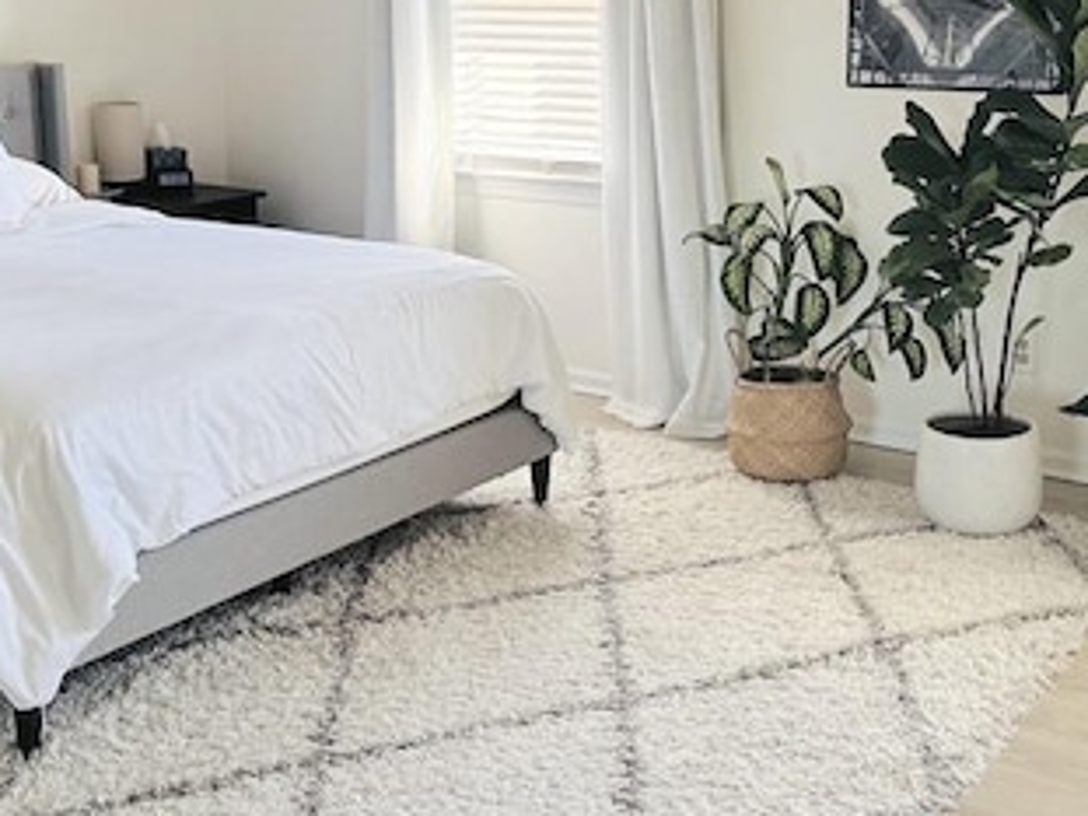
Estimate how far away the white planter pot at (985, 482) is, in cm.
388.1
